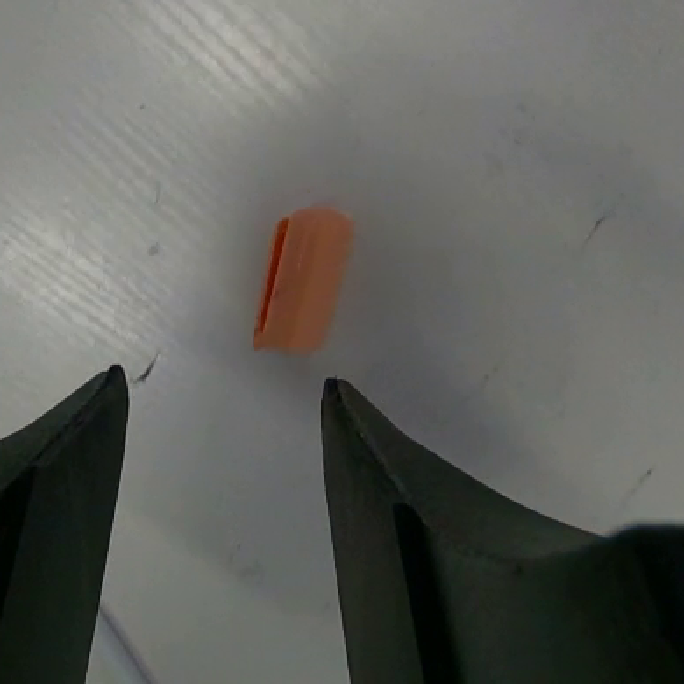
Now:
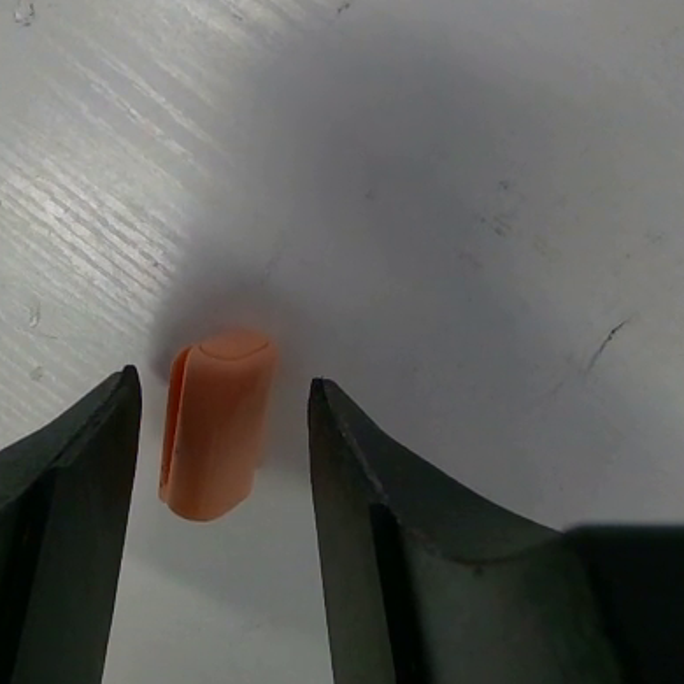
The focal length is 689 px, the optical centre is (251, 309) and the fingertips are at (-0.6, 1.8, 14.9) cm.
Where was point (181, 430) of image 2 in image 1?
[279, 281]
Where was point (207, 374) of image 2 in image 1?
[307, 230]
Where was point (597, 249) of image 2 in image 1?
[586, 159]
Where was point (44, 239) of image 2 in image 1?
[176, 131]
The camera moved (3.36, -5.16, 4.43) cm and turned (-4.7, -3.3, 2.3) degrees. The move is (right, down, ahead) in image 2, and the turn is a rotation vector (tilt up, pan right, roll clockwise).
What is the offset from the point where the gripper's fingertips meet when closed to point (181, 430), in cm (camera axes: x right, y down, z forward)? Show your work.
In image 1: (279, 281)
Lens distortion: small
Corrected for the turn = (279, 281) rotated by (4.7, 3.3, -2.3) degrees = (317, 222)
Shift in y = 222 - 430 = -208 px
Pixels from centre = 222 - 309 = -87 px
Depth = (focal length * move down - pixels from centre * move ahead) / shift = (689 * (-5.16) - (-87) * 4.43) / (-208) = (-3555.24 - (-385.41)) / (-208) = -3169.83 / (-208) = 15.2 cm
Right of the camera = (x - centre x) * depth / focal length = (181 - 251) * 15.2 / 689 = -1.5 cm
Down from the camera = (y - centre y) * depth / focal length = (430 - 309) * 15.2 / 689 = 2.7 cm
Offset = (right, down, depth) - fingertips = (-1.5, 2.7, 15.2) - (-0.6, 1.8, 14.9) = (-0.9, 0.9, 0.3) cm
Between the fingers? yes
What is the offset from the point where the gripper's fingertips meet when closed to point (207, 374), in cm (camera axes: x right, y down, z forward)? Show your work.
In image 1: (307, 230)
Lens distortion: small
Corrected for the turn = (307, 230) rotated by (4.7, 3.3, -2.3) degrees = (344, 168)
Shift in y = 168 - 374 = -206 px
Pixels from centre = 168 - 309 = -141 px
Depth = (focal length * move down - pixels from centre * move ahead) / shift = (689 * (-5.16) - (-141) * 4.43) / (-206) = (-3555.24 - (-624.63)) / (-206) = -2930.61 / (-206) = 14.2 cm
Right of the camera = (x - centre x) * depth / focal length = (207 - 251) * 14.2 / 689 = -0.9 cm
Down from the camera = (y - centre y) * depth / focal length = (374 - 309) * 14.2 / 689 = 1.3 cm
Offset = (right, down, depth) - fingertips = (-0.9, 1.3, 14.2) - (-0.6, 1.8, 14.9) = (-0.3, -0.5, -0.7) cm
Between the fingers? yes
